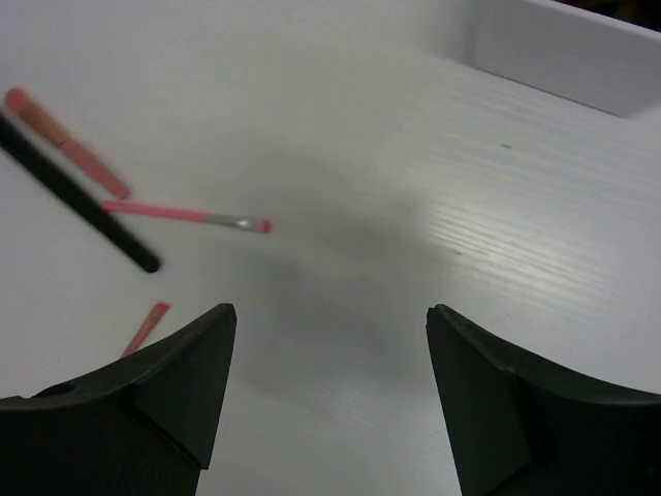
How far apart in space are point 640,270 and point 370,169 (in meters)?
0.15

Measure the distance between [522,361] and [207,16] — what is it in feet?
0.78

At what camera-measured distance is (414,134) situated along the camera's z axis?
215 millimetres

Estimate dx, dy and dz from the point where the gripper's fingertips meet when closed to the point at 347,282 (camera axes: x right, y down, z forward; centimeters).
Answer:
(0.8, -0.5, 7.7)

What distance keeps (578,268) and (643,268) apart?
3.1cm

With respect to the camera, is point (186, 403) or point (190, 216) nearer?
point (186, 403)

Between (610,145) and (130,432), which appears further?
(610,145)

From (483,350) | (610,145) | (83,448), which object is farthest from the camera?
(610,145)

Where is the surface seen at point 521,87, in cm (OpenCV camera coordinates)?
(9.4, -8.5, 20.6)

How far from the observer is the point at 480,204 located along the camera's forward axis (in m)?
0.21

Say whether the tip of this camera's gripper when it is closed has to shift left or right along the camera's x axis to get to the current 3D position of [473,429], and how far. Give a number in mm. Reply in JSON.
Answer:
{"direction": "right", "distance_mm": 37}

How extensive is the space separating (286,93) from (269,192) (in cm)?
5.5

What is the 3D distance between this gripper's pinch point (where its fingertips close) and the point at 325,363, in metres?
0.09

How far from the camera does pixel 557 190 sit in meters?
0.21

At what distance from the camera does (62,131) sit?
0.790 feet

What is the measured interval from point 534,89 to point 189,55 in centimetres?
18.9

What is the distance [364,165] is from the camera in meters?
0.22

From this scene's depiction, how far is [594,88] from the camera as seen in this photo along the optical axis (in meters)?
0.18

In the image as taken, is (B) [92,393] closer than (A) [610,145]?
Yes

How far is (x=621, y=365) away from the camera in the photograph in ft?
0.68

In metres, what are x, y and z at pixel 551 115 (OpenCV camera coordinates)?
(0.108, -0.070, 0.205)

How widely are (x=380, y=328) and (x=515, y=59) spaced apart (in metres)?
0.15

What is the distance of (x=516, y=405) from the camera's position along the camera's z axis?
7.8cm

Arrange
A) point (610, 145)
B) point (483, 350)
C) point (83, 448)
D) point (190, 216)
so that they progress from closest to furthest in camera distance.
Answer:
point (83, 448) → point (483, 350) → point (610, 145) → point (190, 216)

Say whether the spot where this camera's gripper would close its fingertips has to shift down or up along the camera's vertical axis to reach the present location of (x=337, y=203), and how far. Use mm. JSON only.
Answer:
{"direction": "up", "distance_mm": 49}

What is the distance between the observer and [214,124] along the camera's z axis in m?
0.23

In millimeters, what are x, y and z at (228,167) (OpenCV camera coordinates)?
(-62, -48, 231)
